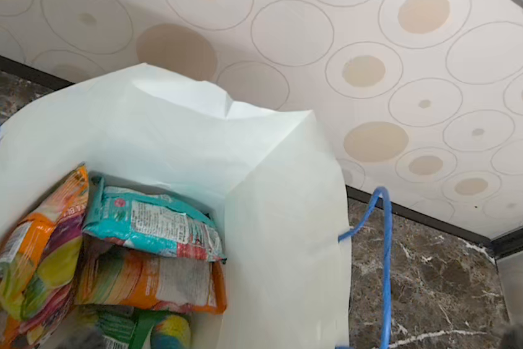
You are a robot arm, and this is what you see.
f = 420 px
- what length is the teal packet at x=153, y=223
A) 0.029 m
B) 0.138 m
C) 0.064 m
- B) 0.138 m
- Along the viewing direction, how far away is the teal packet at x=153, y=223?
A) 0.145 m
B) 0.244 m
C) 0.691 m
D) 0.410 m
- D) 0.410 m
